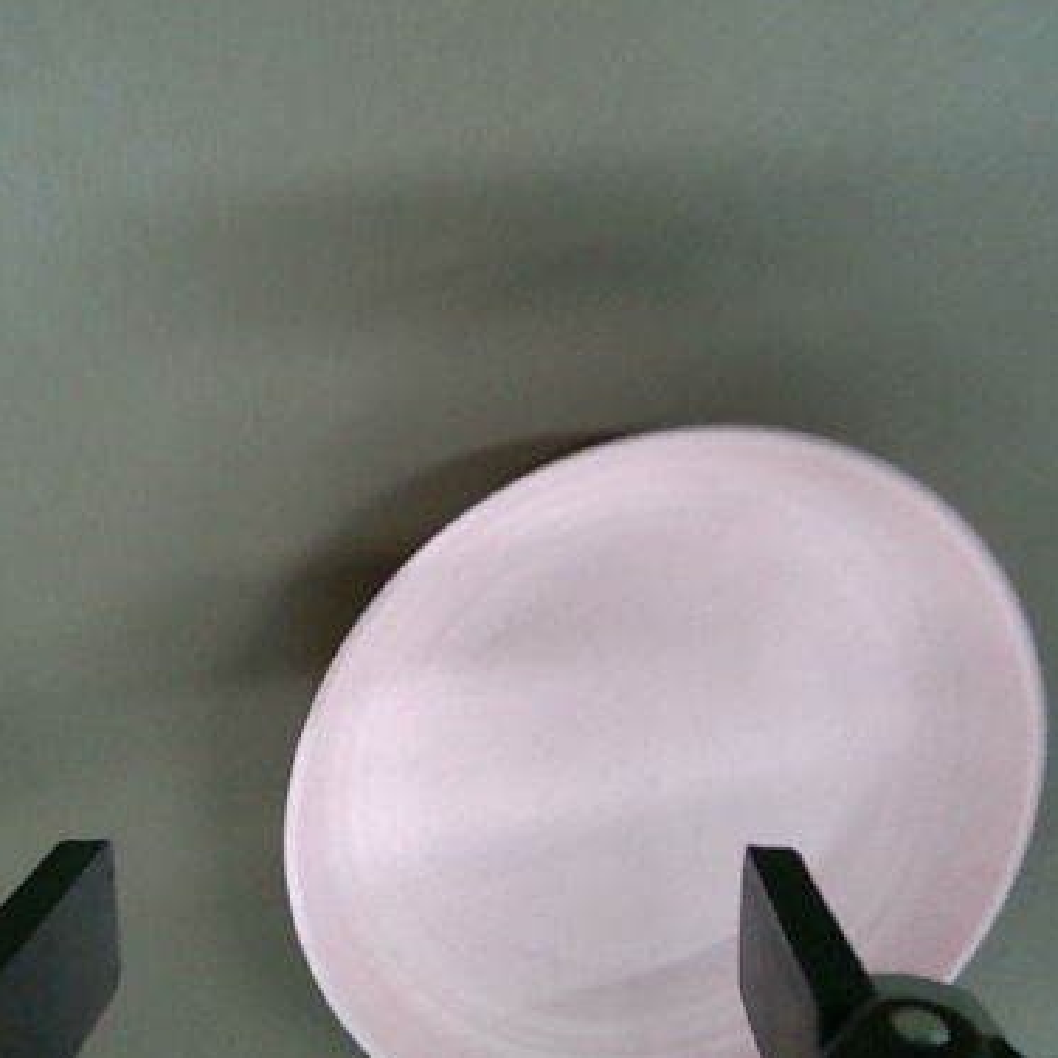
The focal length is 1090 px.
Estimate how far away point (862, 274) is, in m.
0.28
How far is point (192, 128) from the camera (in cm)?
23.6
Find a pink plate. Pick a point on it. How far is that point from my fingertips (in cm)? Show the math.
Where the fingertips would meet: pixel (427, 914), depth ≈ 16.4 cm
Pink plate: pixel (671, 772), depth ≈ 30.0 cm
Ahead = object depth − fingertip depth = 30.0 − 16.4 = 13.6 cm
Right of the fingertips ≈ 5.9 cm
Down from the fingertips ≈ 1.2 cm
Total distance = √(ahead² + right² + down²) = √(13.6² + 5.9² + 1.2²) = 14.9 cm
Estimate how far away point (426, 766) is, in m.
0.28
